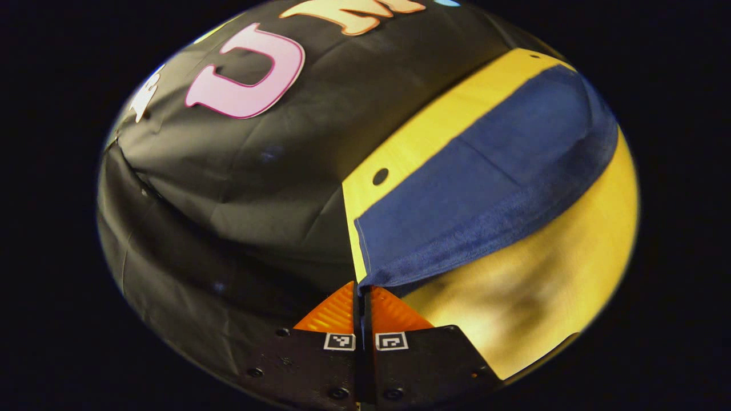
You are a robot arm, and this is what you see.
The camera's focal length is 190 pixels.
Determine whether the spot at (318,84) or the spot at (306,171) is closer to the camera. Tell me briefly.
The spot at (318,84).
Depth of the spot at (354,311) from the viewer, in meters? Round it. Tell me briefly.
Somewhere near 0.09 m.
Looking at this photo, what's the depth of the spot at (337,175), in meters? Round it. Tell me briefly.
0.58 m from the camera.
